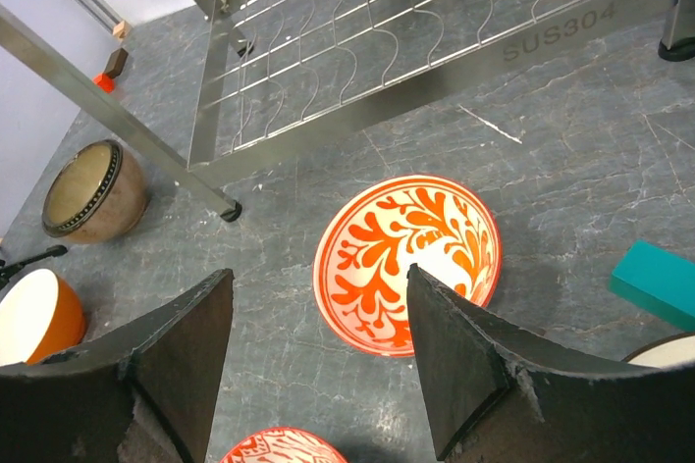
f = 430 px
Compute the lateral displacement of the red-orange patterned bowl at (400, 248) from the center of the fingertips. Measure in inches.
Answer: Just about 2.2in right.
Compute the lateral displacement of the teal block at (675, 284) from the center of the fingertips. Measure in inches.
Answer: Just about 6.9in right.
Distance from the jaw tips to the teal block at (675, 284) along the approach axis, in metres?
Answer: Estimated 0.028m.
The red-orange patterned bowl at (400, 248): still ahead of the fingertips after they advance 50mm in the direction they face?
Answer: yep
